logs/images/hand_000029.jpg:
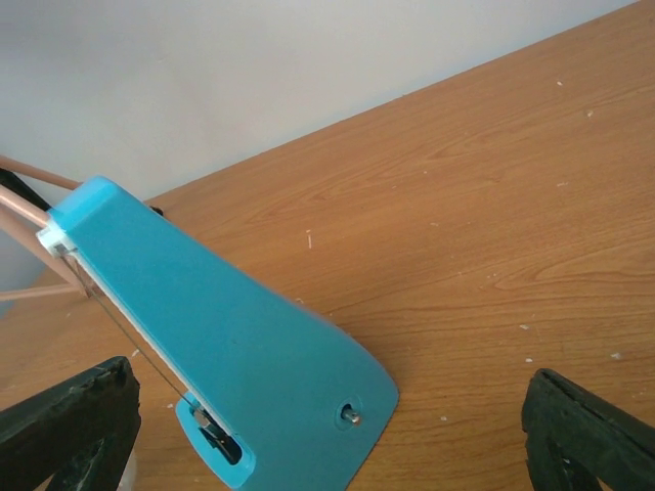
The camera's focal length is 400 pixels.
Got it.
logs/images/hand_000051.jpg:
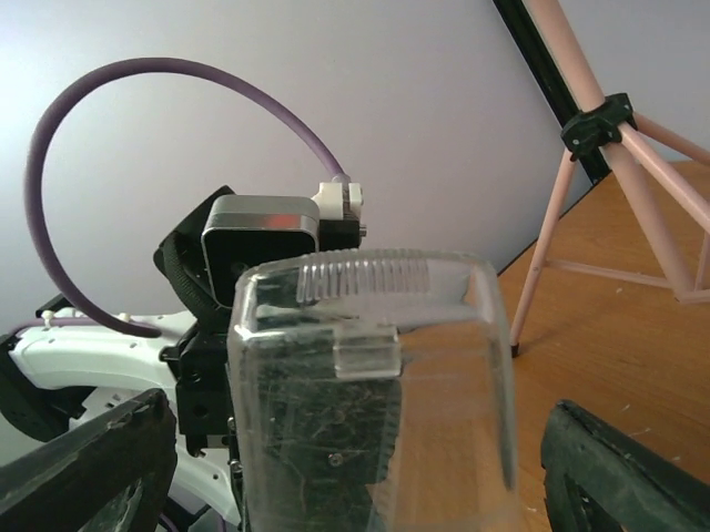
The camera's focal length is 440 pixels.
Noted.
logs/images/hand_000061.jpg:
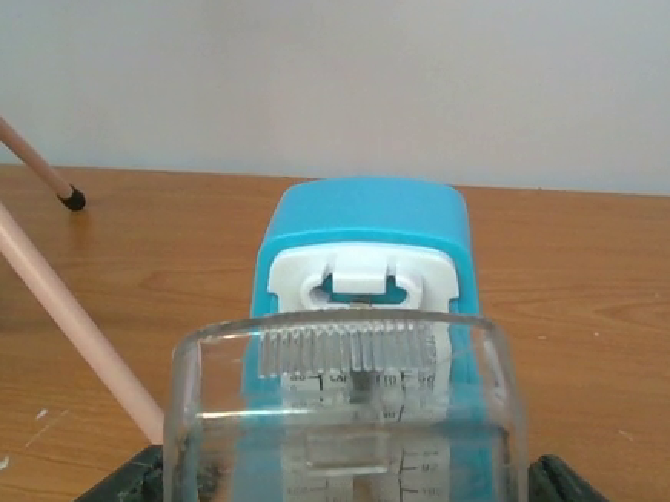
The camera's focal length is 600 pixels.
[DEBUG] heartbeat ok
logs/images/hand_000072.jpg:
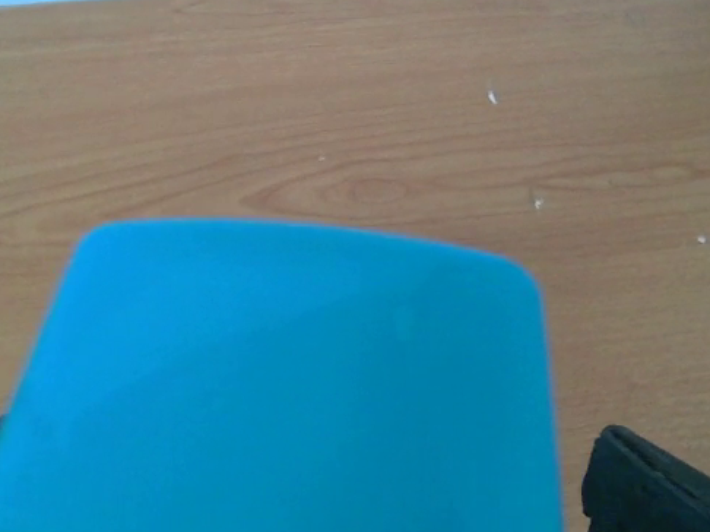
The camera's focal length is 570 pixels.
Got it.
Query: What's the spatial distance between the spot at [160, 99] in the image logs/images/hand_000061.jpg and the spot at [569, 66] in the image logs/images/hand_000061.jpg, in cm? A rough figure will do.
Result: 39
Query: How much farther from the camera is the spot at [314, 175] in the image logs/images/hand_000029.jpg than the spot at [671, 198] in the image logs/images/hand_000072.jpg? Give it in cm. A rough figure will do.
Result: 23
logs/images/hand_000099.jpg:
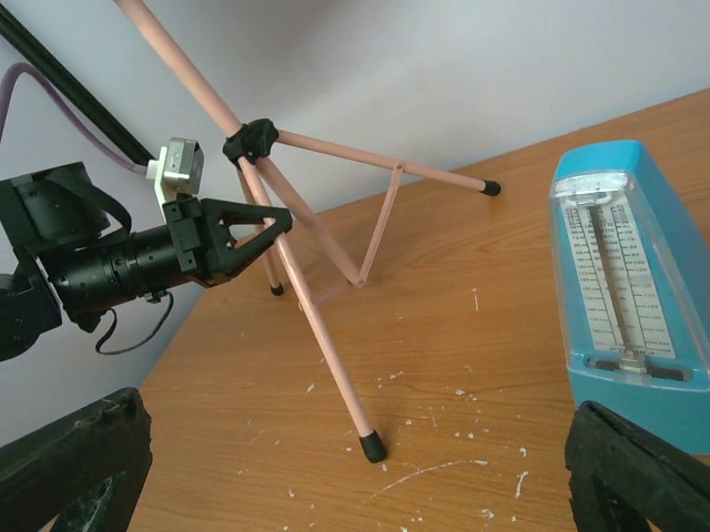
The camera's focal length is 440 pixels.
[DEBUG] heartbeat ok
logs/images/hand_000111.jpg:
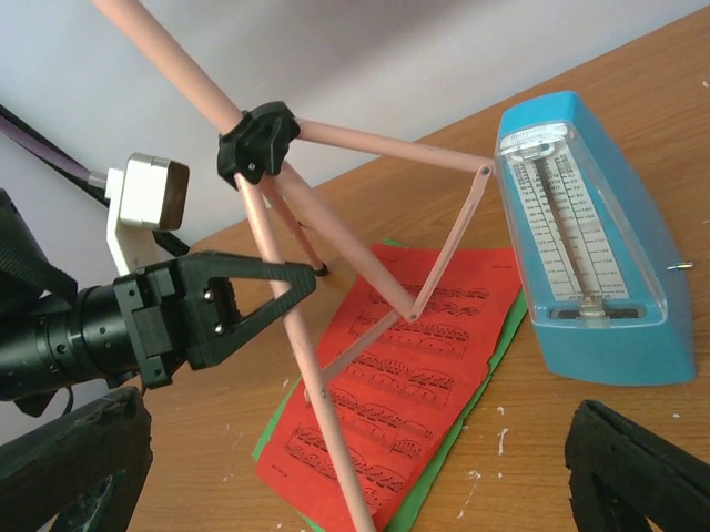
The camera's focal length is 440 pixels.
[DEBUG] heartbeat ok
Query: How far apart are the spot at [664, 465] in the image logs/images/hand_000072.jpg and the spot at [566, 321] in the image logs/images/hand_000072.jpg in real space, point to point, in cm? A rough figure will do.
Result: 18
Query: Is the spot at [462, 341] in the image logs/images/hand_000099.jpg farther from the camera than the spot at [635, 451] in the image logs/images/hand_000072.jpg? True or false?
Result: true
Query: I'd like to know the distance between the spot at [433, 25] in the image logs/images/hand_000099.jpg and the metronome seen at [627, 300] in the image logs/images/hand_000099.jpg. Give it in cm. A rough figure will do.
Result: 45
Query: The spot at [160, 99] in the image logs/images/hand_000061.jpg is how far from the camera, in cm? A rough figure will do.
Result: 61
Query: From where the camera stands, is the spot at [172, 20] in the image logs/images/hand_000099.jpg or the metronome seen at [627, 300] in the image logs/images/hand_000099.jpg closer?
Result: metronome seen at [627, 300] in the image logs/images/hand_000099.jpg
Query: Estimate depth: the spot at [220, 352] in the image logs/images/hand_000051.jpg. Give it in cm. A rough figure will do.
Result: 18
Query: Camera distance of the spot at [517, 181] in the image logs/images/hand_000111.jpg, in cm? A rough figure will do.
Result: 23
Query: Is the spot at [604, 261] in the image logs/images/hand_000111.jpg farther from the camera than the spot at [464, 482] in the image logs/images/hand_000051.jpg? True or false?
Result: true
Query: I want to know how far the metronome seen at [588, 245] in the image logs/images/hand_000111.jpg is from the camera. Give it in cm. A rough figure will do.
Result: 24
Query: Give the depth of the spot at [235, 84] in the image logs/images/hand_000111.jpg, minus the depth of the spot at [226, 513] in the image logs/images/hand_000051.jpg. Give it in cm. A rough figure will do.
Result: 22
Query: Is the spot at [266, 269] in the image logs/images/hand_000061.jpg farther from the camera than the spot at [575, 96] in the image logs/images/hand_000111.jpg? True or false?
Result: false
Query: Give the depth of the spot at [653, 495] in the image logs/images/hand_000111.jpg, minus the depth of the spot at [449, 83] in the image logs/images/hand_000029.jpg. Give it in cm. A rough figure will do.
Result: -47
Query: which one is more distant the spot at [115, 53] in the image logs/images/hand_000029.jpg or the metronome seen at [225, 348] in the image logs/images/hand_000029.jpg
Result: spot at [115, 53] in the image logs/images/hand_000029.jpg
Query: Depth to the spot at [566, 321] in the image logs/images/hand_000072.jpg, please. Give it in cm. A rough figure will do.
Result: 26
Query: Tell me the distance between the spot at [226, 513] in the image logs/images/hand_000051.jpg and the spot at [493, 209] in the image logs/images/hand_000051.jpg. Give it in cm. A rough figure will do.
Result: 67
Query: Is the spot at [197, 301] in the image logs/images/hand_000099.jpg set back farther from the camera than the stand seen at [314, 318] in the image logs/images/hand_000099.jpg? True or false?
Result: true
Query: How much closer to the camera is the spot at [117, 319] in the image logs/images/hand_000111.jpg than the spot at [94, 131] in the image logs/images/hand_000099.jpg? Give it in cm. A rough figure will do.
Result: 62
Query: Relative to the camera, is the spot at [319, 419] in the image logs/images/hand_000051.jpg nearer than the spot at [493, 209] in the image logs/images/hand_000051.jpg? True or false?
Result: true
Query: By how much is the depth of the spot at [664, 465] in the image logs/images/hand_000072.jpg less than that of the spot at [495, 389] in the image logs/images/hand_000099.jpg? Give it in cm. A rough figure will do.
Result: 30
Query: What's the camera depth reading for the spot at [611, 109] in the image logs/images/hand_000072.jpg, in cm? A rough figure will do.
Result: 33
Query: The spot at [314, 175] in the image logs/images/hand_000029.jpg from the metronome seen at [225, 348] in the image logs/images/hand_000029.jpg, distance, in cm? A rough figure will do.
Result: 38
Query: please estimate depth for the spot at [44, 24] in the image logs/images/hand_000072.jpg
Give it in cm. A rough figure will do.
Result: 36
